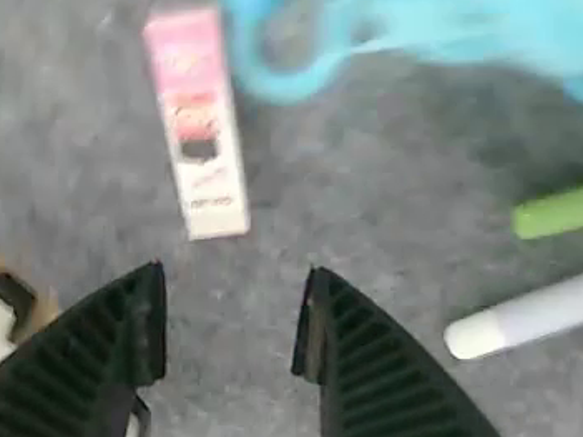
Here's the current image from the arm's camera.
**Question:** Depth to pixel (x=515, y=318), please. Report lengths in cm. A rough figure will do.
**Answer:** 21 cm.

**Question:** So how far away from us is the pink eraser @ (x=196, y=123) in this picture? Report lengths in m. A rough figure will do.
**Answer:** 0.18 m.

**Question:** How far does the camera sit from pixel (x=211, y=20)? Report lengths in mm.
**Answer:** 166 mm.

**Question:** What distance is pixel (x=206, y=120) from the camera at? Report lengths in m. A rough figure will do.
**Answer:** 0.18 m.

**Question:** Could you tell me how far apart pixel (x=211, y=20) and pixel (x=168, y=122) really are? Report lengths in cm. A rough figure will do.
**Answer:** 3 cm.

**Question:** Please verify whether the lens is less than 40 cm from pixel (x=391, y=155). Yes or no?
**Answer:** Yes.

